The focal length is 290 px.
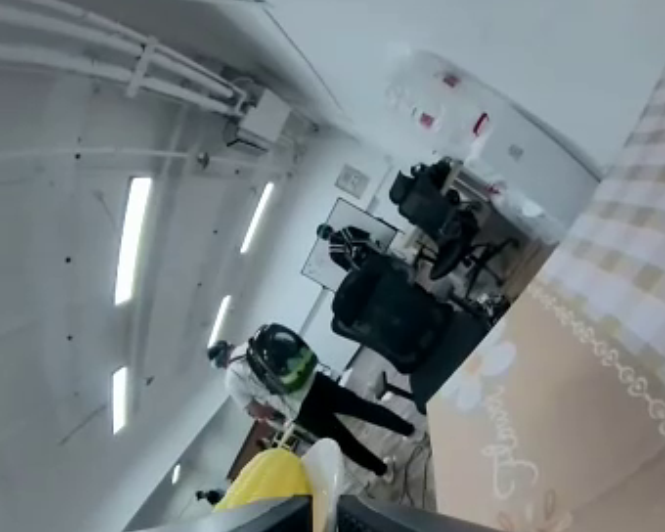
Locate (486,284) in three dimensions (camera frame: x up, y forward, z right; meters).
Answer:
(-0.110, 2.391, 1.315)

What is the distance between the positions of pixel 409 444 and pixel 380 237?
268.8 centimetres

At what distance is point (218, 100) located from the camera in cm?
260.2

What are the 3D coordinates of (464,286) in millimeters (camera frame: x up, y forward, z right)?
(-155, 2712, 1263)

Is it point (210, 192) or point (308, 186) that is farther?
point (308, 186)

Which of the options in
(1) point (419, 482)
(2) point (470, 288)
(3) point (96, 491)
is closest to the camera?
(1) point (419, 482)

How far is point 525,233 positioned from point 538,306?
2.169 m

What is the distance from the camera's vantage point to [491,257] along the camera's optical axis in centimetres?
242.2

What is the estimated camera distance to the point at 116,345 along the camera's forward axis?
140.32 inches

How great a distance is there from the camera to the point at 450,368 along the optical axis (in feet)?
3.977

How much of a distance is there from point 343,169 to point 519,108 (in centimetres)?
432.7

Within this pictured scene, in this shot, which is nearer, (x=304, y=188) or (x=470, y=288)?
(x=470, y=288)

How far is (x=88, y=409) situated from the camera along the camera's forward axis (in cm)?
328.0

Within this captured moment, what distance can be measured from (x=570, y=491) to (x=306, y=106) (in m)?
4.954

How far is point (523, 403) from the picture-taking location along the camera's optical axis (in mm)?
291

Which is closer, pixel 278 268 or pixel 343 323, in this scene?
pixel 343 323

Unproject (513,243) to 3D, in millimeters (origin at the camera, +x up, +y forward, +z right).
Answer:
(258, 2360, 1535)

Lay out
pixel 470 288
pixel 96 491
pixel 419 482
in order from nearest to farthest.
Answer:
pixel 419 482 < pixel 470 288 < pixel 96 491

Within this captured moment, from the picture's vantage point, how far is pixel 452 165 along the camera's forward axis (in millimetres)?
2784

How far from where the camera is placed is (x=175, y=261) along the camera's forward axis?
13.630 ft

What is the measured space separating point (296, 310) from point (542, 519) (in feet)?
16.497

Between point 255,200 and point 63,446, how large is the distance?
4.789 metres

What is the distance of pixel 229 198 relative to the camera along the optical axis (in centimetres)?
477.2
